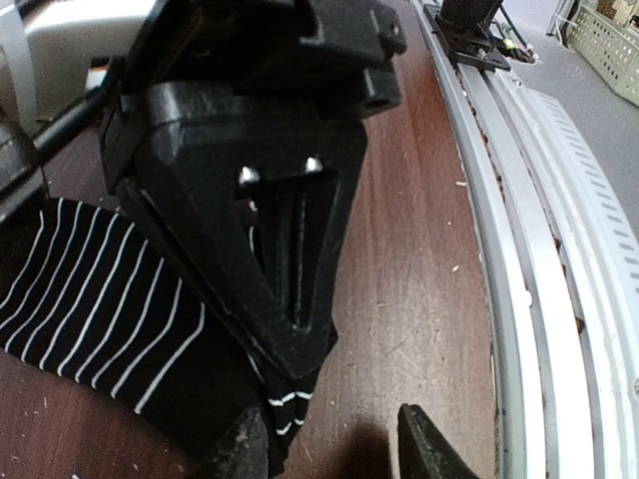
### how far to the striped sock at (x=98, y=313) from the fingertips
0.099 metres.

